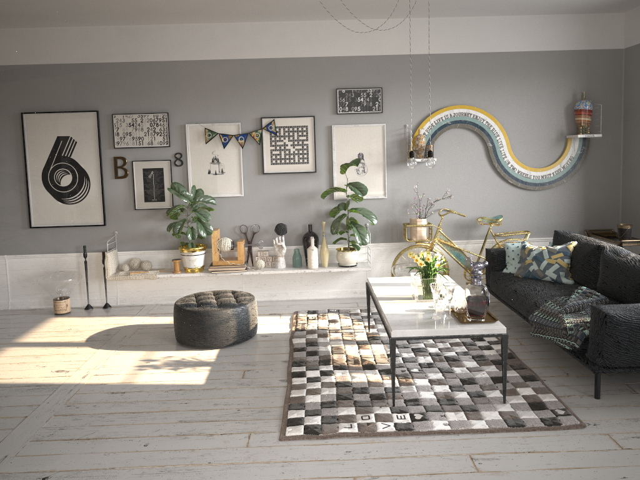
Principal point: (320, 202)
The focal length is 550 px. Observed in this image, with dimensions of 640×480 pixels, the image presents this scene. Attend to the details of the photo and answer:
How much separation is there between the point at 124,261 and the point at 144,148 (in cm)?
126

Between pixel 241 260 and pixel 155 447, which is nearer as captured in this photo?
pixel 155 447

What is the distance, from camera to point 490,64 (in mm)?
5937

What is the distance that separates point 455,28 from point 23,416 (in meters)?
5.21

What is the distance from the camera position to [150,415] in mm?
3471

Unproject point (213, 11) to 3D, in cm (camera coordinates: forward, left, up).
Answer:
(536, 103, 185)

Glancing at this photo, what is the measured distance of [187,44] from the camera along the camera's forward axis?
5853mm

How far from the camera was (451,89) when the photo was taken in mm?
5953

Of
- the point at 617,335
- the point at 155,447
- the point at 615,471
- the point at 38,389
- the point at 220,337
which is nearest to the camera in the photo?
the point at 615,471

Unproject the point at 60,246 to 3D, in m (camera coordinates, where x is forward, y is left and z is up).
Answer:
(6.02, 2.82, -0.48)

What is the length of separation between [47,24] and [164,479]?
4.78 meters

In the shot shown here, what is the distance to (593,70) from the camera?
597cm

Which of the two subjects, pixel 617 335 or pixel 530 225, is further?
pixel 530 225

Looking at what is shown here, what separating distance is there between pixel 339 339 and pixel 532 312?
1.58 metres

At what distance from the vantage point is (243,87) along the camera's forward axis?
5.91 m

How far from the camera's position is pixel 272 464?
2.88 metres

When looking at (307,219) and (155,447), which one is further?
(307,219)

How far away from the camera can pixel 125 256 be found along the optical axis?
6045mm

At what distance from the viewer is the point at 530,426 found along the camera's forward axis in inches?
125

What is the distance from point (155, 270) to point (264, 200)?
137 cm

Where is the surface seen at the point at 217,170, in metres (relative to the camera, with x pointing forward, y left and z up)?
(5.96, 1.10, 0.34)

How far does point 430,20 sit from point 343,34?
94 centimetres

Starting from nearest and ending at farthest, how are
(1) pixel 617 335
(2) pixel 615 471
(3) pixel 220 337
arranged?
(2) pixel 615 471, (1) pixel 617 335, (3) pixel 220 337
